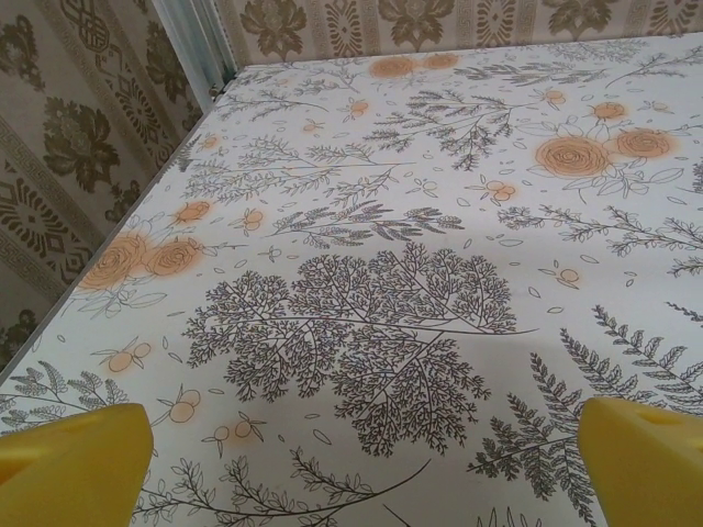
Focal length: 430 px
### Which one's further back, the spot at (309,360) or the spot at (668,17)?
(A) the spot at (668,17) (B) the spot at (309,360)
(A) the spot at (668,17)

### is the camera less than 10 centimetres away from the spot at (35,455)
(A) Yes (B) No
(A) Yes

### From where this photo was taken, how far away is the spot at (298,164)?
(A) 29.3 centimetres (B) 10.6 centimetres (C) 17.6 centimetres (D) 48.7 centimetres
(A) 29.3 centimetres

### the spot at (212,298) or the spot at (546,413) nearer to camera
(A) the spot at (212,298) (B) the spot at (546,413)
(B) the spot at (546,413)

